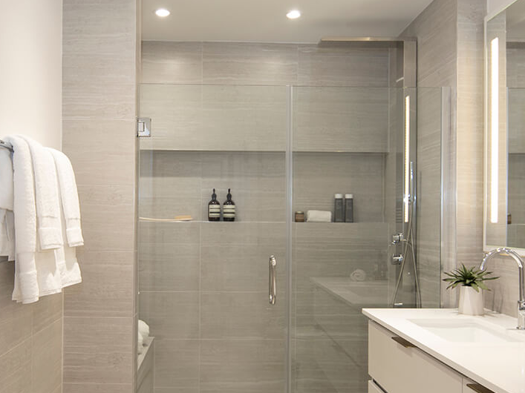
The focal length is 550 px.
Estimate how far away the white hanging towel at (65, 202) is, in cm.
197.7
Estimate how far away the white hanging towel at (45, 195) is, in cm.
176.5
